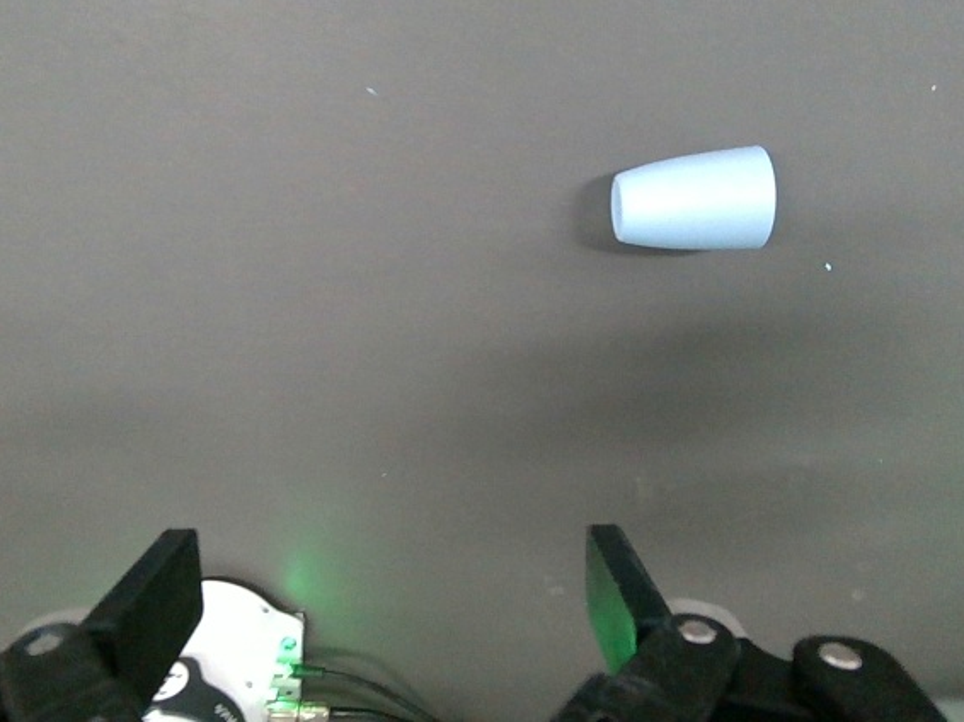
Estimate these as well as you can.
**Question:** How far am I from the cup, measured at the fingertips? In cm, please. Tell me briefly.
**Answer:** My estimate: 40.6 centimetres.

